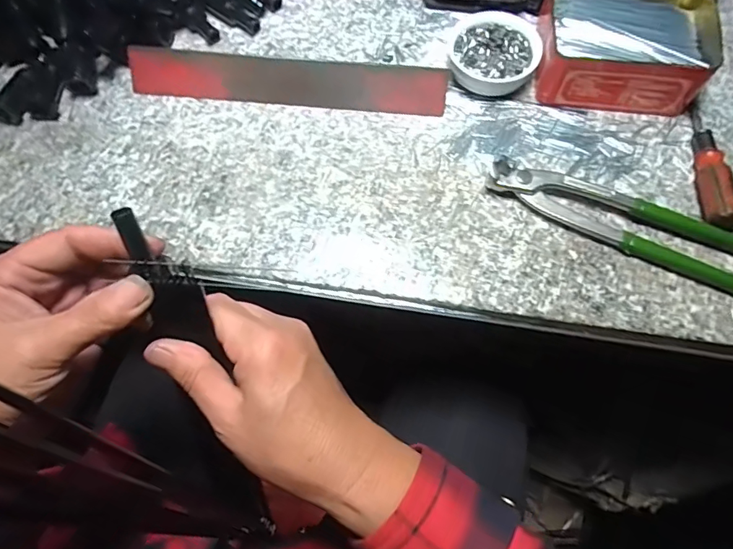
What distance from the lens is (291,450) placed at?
0.222 meters

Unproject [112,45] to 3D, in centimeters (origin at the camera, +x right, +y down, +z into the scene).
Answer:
(-21.4, -19.3, 40.2)

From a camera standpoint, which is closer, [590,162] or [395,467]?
[395,467]

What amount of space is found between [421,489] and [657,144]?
319mm

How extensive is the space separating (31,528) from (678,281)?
0.415 m

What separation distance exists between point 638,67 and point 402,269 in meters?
0.230

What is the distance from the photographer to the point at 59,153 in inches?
15.01

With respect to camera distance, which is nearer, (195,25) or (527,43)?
(527,43)

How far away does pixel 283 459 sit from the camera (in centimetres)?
22.2

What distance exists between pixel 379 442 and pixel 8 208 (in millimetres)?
333

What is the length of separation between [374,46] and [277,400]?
32.9 cm

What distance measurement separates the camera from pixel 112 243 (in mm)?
236

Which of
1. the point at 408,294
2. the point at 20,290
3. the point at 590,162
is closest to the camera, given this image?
the point at 20,290

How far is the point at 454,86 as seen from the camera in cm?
40.2

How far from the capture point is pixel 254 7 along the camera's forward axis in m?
0.428

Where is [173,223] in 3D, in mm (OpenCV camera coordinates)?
(-145, -38, 358)

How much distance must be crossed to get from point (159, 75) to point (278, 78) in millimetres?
100

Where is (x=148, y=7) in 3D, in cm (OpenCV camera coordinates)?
(-17.9, -22.0, 39.3)

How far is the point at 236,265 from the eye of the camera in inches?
13.52

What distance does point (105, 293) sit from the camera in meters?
0.224

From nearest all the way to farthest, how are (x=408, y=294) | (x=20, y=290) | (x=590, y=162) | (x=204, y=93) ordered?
1. (x=20, y=290)
2. (x=408, y=294)
3. (x=590, y=162)
4. (x=204, y=93)

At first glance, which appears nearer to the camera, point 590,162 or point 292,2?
point 590,162

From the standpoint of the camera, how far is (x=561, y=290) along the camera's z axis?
0.330m
